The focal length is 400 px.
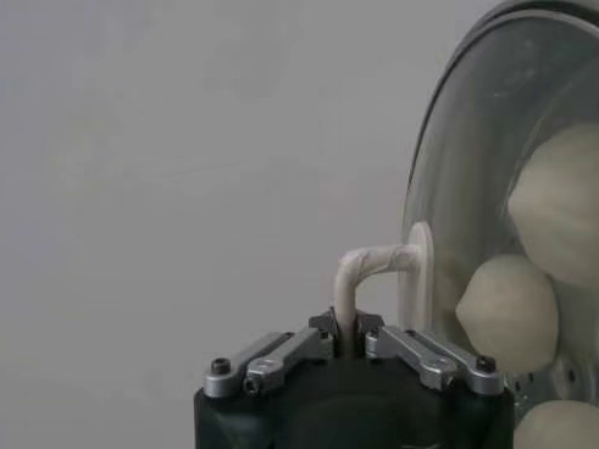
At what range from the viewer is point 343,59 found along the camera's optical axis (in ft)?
1.474

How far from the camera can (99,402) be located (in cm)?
47.1

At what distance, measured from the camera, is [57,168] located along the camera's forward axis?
1.498 feet

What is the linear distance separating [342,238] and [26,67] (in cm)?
39.4

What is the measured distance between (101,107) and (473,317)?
0.429 metres

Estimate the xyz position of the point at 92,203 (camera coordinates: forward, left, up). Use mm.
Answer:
(458, 231, 24)

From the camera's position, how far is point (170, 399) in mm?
471

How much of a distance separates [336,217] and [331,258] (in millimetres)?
47

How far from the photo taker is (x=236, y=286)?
463 mm

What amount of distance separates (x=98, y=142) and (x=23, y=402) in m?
0.309

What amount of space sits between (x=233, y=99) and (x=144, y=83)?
9.9 cm

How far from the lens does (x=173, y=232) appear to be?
1.507ft

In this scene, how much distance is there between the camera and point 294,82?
17.71 inches

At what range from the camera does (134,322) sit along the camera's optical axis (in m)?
0.466

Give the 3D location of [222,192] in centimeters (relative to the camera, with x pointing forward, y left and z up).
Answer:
(45.6, 8.6, 3.6)

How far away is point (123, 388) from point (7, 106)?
33.9cm

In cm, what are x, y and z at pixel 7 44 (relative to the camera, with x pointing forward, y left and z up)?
(44.9, 31.6, 19.5)

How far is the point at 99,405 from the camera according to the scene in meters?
0.472
